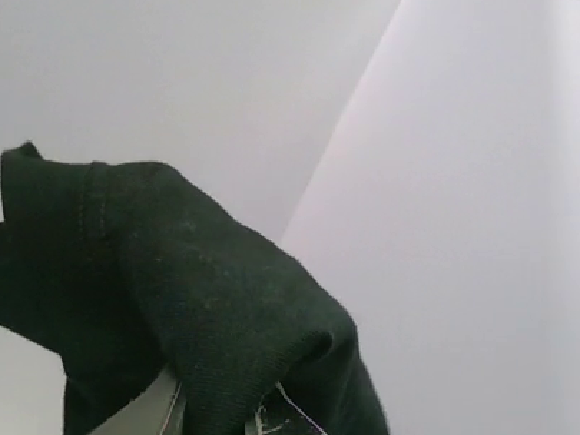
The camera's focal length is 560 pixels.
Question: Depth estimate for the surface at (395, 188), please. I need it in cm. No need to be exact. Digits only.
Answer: 85

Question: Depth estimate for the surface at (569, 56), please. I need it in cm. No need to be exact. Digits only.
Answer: 74

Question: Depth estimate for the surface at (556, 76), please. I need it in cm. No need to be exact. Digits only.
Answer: 75

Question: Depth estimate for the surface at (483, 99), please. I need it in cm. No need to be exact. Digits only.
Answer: 79

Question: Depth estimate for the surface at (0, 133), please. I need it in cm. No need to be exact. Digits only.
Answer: 48

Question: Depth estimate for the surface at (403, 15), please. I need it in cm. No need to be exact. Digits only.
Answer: 85

